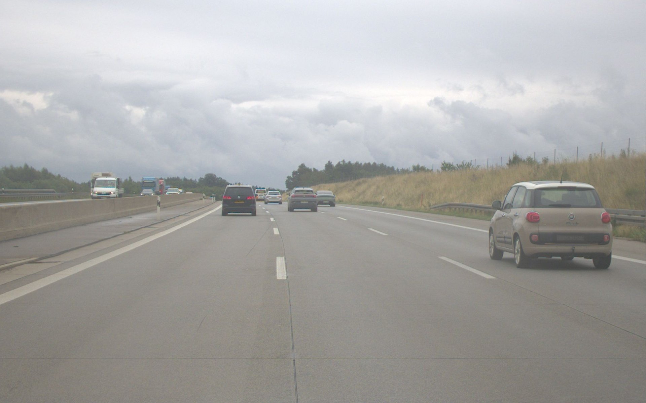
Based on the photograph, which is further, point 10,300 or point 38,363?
point 10,300

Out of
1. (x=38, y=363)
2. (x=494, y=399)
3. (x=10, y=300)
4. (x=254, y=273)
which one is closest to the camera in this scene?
(x=494, y=399)

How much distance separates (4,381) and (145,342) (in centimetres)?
235

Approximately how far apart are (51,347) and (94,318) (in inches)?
90.4

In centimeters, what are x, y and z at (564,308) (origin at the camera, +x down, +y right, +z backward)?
(141, 311, -1472)

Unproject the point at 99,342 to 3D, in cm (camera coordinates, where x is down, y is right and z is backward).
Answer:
(141, -216, -1123)

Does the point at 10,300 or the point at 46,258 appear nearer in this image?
the point at 10,300

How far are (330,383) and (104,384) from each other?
1.76m

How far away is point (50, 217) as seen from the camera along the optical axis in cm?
3499

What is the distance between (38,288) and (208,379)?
8.57 metres

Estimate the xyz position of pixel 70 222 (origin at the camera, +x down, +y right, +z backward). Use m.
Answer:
(0.83, -8.24, -37.92)

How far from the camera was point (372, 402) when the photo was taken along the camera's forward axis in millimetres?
8258

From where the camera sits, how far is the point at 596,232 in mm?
19639

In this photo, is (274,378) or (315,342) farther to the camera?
(315,342)

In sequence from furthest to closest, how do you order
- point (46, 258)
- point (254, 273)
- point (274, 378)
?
point (46, 258)
point (254, 273)
point (274, 378)

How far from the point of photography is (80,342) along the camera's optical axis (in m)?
11.2

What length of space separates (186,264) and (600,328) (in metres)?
11.3

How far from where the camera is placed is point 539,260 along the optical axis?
2058cm

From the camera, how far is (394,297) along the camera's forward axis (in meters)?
16.0

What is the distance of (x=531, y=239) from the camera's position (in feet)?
70.3

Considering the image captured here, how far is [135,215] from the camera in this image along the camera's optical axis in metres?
54.7

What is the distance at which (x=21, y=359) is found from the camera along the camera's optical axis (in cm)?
1001

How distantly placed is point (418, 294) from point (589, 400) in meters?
8.32
